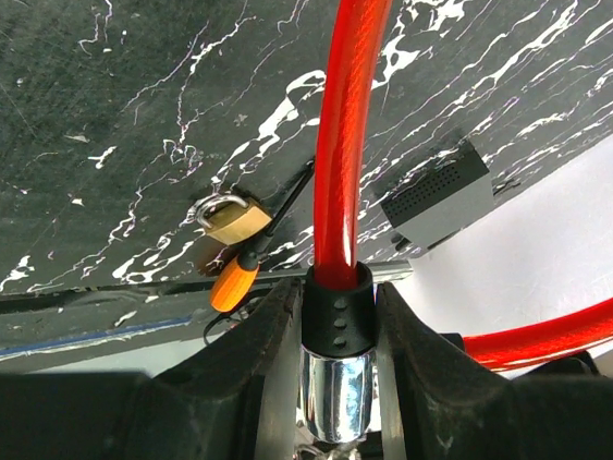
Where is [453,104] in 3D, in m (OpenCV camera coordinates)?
(0.100, -0.085, 0.313)

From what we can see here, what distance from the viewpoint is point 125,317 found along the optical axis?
1.374 feet

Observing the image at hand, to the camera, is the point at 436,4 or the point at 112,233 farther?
the point at 112,233

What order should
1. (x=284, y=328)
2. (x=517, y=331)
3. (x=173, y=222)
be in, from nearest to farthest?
(x=284, y=328), (x=517, y=331), (x=173, y=222)

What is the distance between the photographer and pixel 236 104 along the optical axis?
22.0cm

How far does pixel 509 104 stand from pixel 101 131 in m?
0.29

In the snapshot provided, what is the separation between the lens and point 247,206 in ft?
0.99

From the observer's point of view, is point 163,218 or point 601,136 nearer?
point 163,218

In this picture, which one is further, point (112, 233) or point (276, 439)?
point (112, 233)

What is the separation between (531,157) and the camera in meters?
0.52

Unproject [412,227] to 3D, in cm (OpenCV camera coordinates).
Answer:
(10.3, -0.3, 45.2)

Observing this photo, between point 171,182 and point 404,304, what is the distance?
0.572 feet

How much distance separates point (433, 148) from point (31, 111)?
27.9 centimetres

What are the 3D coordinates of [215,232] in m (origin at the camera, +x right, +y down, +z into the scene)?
(-0.058, 0.002, 0.307)

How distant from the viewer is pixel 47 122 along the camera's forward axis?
183 mm

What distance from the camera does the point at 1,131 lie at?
0.18 m

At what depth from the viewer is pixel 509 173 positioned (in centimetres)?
53.7

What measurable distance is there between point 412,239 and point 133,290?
27.6 cm

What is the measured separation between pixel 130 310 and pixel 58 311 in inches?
2.59

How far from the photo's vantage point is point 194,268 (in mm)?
379

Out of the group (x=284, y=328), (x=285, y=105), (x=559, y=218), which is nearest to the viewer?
(x=284, y=328)

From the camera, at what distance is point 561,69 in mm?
336

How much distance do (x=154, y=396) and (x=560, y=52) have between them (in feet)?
1.17
